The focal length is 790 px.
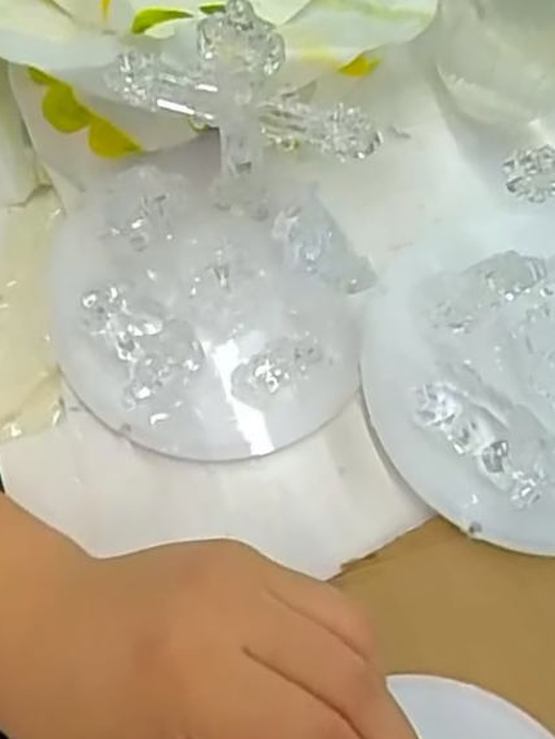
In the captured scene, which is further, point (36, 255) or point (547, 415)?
point (36, 255)

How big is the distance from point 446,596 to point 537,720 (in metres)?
0.05

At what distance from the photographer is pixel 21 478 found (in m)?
0.30

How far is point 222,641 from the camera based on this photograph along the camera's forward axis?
0.21m

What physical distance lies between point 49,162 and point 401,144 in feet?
0.48

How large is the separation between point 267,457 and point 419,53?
189mm

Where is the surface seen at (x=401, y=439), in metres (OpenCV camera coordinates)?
(0.045, 0.025, 0.294)

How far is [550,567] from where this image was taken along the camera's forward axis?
0.29 metres

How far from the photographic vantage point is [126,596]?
233 mm

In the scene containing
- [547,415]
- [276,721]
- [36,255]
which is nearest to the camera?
[276,721]

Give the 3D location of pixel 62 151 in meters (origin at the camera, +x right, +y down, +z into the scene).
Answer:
(-0.086, -0.087, 0.311)

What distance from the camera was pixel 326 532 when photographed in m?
0.29

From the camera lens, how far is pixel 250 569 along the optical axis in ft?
0.77

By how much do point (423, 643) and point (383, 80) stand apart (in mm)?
228

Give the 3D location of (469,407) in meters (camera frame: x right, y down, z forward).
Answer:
(0.066, 0.013, 0.276)

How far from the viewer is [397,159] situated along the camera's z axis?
0.33m

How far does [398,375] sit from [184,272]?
0.09 metres

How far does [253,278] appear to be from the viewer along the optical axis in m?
0.30

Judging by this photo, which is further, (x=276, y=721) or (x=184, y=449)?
(x=184, y=449)

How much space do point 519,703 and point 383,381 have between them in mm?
115

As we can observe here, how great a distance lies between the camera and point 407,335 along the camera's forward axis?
294 mm

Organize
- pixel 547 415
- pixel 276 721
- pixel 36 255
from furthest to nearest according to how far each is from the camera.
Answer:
pixel 36 255, pixel 547 415, pixel 276 721
